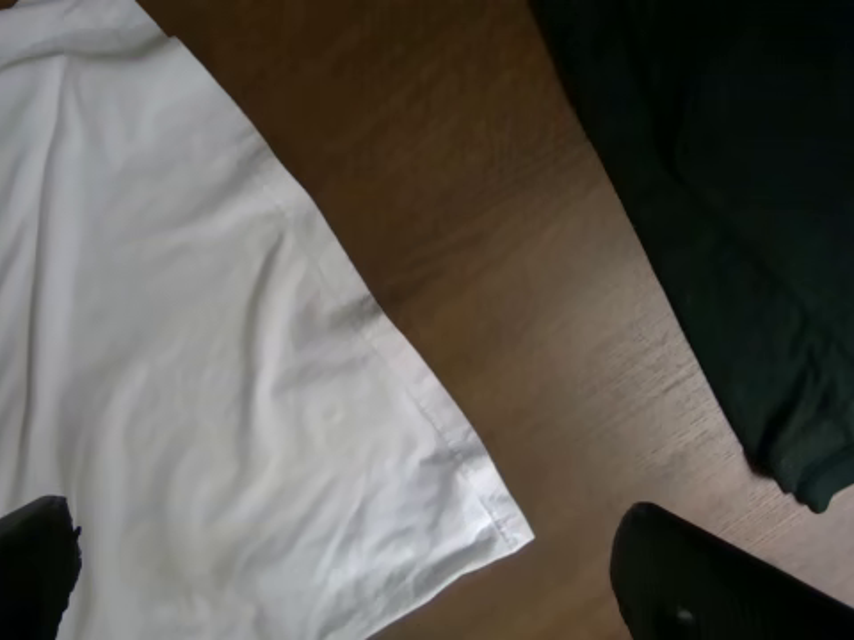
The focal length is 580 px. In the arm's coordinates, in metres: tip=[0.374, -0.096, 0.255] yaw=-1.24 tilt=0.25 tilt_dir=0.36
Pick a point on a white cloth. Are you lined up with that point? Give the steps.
White cloth: at (86, 328)
Where the gripper would land: (350, 299)
Gap right in the picture ≈ -0.164 m
Gap up in the picture ≈ -0.019 m
Picture right, in the arm's axes = (cos(yaw), sin(yaw)) = (cos(-1.24), sin(-1.24)) = (0.325, -0.946)
Picture up, in the arm's axes = (-sin(yaw), cos(yaw)) = (0.946, 0.325)
Move = gap right × picture right + gap up × picture up = -0.164 × (0.325, -0.946) + (-0.019) × (0.946, 0.325) = (-0.071, 0.149) m
New position = tip + move = (0.374, -0.096) + (-0.071, 0.149) = (0.303, 0.053) m
Length of the move = √((-0.071)² + 0.149²) = 0.165 m
Lined up (within 0.02 m)? 0.165 ≥ 0.02, so no
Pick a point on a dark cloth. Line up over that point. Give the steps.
Dark cloth: at (746, 96)
Where the gripper would land: (350, 299)
Gap right in the picture ≈ 0.222 m
Gap up in the picture ≈ 0.117 m
Picture right, in the arm's axes = (cos(yaw), sin(yaw)) = (cos(-1.24), sin(-1.24)) = (0.325, -0.946)
Picture up, in the arm's axes = (-sin(yaw), cos(yaw)) = (0.946, 0.325)
Move = gap right × picture right + gap up × picture up = 0.222 × (0.325, -0.946) + 0.117 × (0.946, 0.325) = (0.183, -0.172) m
New position = tip + move = (0.374, -0.096) + (0.183, -0.172) = (0.557, -0.268) m
Length of the move = √(0.183² + (-0.172)²) = 0.251 m
Lined up before the move (within 0.02 m)? 0.251 ≥ 0.02, so no
